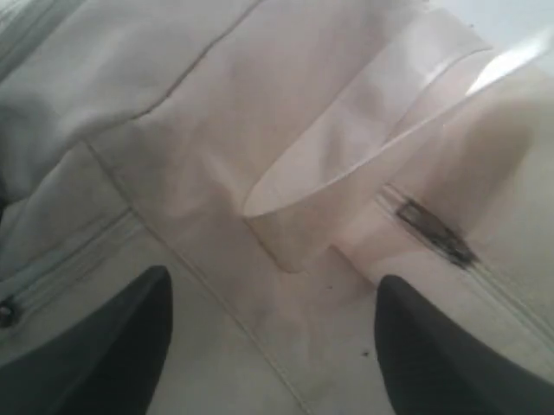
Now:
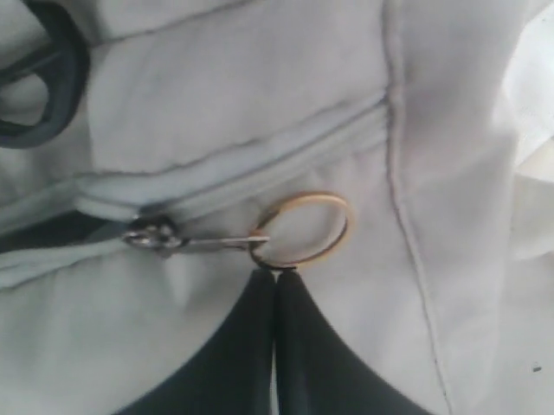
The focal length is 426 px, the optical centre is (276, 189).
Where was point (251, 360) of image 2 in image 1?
on the gripper
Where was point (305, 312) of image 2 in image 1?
on the gripper
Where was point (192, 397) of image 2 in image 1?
on the gripper
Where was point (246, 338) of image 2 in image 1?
on the gripper
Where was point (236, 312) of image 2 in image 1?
on the gripper
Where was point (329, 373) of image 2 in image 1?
on the gripper
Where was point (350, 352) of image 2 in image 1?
on the gripper
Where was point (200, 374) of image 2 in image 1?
on the gripper
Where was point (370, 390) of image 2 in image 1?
on the gripper
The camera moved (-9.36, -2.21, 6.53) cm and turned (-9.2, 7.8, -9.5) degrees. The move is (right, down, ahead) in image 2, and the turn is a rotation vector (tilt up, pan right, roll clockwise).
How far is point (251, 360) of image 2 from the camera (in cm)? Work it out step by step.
Match in image 1: it moves with the camera, so can't triangulate
Estimated depth ≈ 7.4 cm
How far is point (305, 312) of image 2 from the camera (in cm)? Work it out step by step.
Match in image 1: it moves with the camera, so can't triangulate
Estimated depth ≈ 9.2 cm
